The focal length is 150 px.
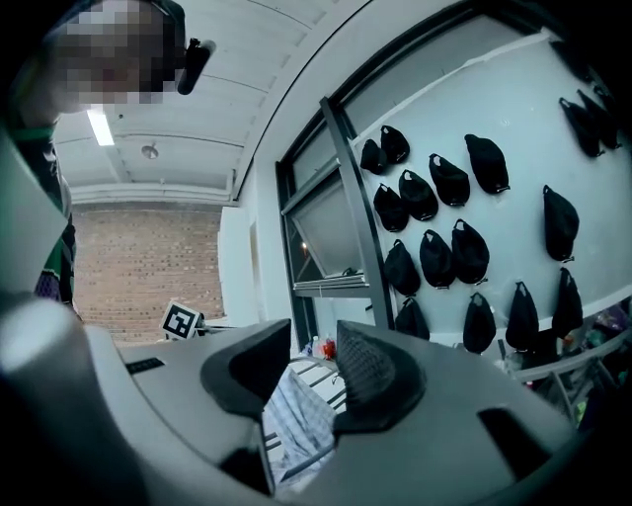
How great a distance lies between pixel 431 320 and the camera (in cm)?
56.7

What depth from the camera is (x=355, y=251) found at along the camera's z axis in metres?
1.171

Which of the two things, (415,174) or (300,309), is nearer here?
(415,174)

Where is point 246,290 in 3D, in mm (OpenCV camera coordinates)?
(-561, 369, 1228)

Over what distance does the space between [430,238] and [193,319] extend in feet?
2.808

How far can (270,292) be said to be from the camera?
1.333 m

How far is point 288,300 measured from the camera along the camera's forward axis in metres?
1.418

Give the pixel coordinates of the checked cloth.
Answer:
[296, 425]

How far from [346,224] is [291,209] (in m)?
0.606

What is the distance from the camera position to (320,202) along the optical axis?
51.04 inches

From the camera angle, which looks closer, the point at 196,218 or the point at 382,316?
the point at 382,316

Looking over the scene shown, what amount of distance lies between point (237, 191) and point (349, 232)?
81.60 inches

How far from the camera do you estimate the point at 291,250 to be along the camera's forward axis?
1501 millimetres

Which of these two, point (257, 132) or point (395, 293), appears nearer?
point (395, 293)

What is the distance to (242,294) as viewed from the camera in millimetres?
1201

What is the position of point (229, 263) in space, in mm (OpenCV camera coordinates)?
(-697, 133, 1198)

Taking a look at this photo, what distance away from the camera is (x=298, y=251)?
154.5 centimetres

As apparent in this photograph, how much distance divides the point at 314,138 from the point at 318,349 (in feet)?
6.537
